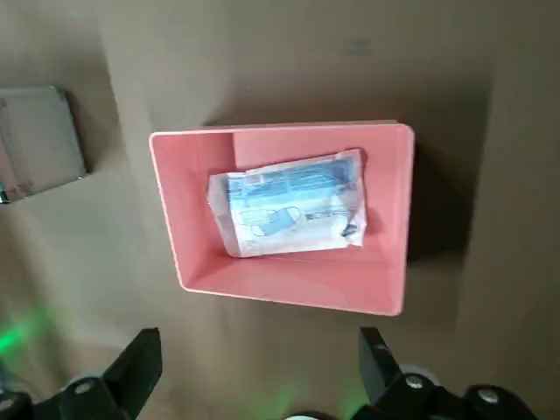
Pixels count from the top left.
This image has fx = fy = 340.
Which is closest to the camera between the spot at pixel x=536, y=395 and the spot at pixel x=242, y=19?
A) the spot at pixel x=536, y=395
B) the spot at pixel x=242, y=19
B
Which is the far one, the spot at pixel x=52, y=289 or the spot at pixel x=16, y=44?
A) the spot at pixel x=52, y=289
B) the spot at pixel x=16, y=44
A
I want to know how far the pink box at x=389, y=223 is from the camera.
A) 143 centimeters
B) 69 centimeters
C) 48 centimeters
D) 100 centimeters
C
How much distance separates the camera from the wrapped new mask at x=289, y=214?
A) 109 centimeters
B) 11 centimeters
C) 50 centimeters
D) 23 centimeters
C
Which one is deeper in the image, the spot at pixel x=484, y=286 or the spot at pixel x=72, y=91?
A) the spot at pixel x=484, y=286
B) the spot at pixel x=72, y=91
B
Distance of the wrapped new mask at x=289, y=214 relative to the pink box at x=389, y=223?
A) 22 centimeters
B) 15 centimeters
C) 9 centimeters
B
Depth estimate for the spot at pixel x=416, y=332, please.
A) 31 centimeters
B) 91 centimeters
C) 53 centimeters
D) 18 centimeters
C
